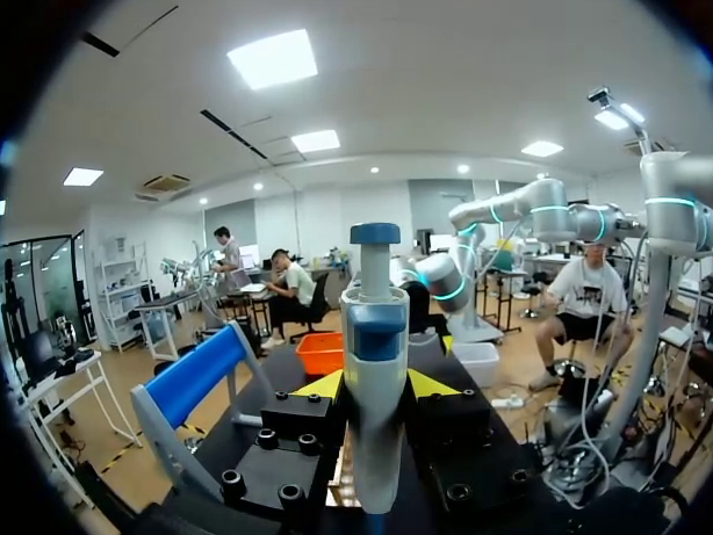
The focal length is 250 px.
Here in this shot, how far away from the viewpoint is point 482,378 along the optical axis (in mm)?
1548

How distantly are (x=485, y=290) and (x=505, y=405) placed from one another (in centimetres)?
205.4

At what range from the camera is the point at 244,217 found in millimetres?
5666

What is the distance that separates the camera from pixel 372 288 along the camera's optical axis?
0.087 metres

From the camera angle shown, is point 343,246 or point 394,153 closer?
point 394,153

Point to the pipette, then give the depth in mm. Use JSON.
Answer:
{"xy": [373, 374], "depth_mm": 81}

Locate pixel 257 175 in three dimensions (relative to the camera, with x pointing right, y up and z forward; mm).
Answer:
(-1755, 1617, 3883)

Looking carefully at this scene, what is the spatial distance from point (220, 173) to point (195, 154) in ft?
3.387

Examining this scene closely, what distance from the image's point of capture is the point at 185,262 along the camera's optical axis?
2.607m

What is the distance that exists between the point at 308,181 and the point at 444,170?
2845 millimetres

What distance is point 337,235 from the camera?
5579mm

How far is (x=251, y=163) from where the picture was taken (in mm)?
3488

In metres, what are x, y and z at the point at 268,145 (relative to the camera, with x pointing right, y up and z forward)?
(-1.231, 1.692, 2.972)

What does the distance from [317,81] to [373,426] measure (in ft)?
7.923

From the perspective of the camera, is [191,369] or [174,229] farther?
[174,229]

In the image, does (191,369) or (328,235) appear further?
(328,235)

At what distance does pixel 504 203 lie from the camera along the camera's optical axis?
0.660m

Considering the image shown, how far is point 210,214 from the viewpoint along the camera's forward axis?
569.5cm
